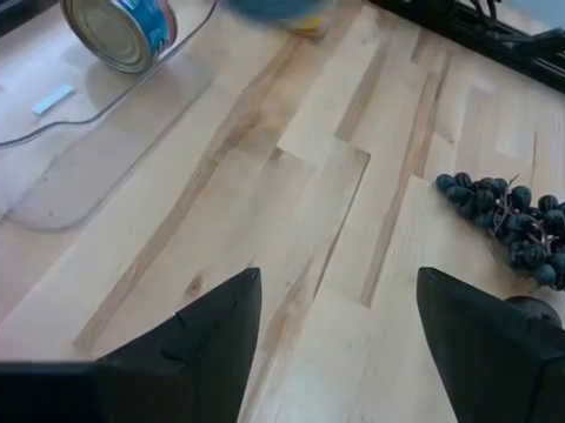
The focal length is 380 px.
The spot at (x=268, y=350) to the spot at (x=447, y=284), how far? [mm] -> 199 millimetres
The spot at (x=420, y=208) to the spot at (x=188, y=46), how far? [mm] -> 295 millimetres
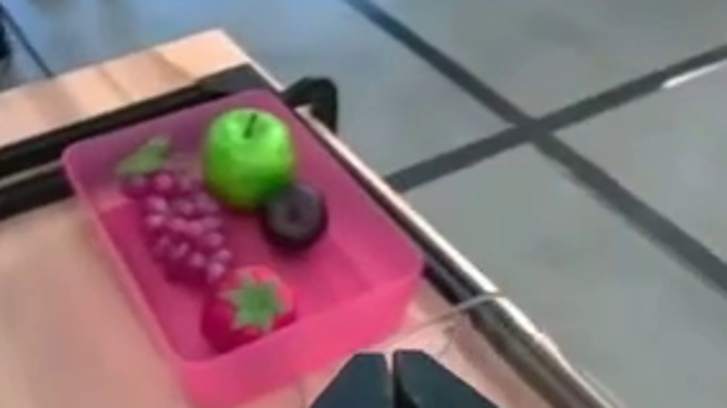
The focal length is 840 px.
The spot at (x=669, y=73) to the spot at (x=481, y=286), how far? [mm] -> 2096 millimetres
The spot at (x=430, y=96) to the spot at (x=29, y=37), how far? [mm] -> 1238 millimetres
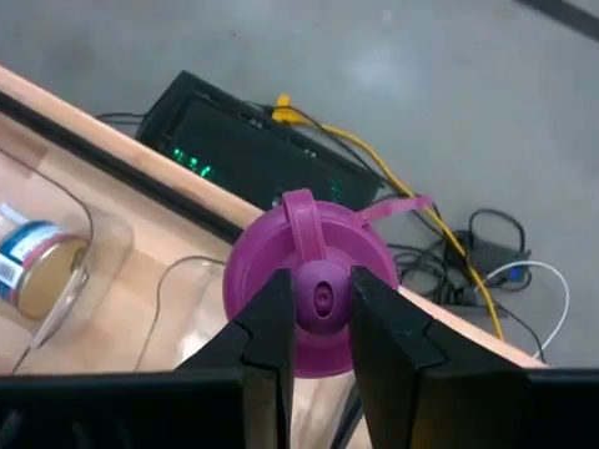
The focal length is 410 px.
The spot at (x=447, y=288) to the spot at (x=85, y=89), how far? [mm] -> 1316 millimetres
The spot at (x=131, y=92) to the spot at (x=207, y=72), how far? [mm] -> 256 millimetres
